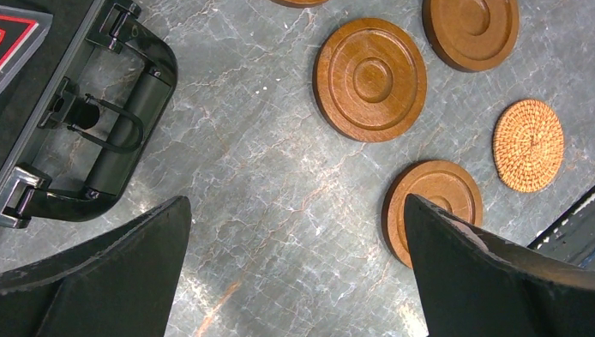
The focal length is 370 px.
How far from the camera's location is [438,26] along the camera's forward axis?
0.339 m

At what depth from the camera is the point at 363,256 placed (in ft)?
1.135

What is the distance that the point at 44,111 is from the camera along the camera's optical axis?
0.215 m

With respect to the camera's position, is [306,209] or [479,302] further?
[306,209]

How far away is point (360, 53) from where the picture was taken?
0.321 metres

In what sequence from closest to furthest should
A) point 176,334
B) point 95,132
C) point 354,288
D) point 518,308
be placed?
point 518,308 → point 95,132 → point 176,334 → point 354,288

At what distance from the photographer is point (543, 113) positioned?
15.57 inches

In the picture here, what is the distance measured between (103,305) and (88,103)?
20.5 centimetres

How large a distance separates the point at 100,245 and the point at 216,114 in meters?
0.212

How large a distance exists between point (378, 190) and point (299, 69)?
133 millimetres

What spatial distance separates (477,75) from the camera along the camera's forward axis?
1.219 feet

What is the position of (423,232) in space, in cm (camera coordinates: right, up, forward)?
(4.3, -2.2, 12.5)

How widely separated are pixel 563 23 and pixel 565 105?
91 mm

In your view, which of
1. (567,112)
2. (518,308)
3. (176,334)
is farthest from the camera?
(567,112)

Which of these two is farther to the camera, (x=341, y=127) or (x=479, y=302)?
(x=341, y=127)

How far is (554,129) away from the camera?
401 mm

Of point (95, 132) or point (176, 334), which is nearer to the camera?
point (95, 132)

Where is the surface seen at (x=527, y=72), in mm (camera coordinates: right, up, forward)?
(248, 103, 391)

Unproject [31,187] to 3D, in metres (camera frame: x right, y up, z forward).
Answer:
(-0.160, -0.011, 0.222)

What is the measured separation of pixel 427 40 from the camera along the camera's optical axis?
351mm

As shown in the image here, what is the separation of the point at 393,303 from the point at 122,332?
31.3cm

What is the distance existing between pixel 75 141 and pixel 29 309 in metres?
0.240

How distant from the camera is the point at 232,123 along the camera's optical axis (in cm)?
30.0
